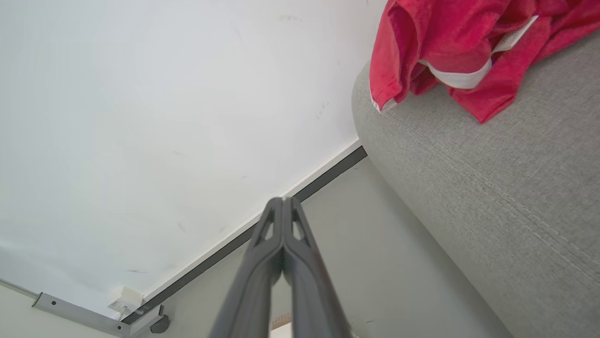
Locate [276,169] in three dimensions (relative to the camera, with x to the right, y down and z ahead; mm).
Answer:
(-68, 0, 764)

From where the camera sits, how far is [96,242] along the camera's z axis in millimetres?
777

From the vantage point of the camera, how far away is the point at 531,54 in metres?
0.185

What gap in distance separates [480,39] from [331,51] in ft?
1.613

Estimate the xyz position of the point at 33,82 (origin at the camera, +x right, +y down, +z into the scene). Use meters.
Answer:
(-0.579, -0.190, 0.538)

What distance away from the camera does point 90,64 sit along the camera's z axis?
0.546m

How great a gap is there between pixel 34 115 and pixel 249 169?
1.700 ft

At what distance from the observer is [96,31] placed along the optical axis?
519 millimetres

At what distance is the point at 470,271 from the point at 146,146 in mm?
704

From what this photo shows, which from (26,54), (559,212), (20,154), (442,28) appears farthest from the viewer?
(20,154)

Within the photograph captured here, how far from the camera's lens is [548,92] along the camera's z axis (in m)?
0.186

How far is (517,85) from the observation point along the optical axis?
19.2 centimetres

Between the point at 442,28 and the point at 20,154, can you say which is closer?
the point at 442,28

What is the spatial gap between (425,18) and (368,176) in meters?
0.578

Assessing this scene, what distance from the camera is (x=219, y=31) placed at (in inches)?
22.24

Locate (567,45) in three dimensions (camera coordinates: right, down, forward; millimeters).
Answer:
(183, -85, 184)

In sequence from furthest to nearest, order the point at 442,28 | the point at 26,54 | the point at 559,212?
the point at 26,54, the point at 442,28, the point at 559,212

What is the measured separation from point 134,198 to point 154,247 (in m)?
0.201

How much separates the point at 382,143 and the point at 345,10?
38.6 centimetres

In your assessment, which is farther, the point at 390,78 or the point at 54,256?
the point at 54,256

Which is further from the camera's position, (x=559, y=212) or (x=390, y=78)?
(x=390, y=78)

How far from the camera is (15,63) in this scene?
513mm

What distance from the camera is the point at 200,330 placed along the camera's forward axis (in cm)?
74.2
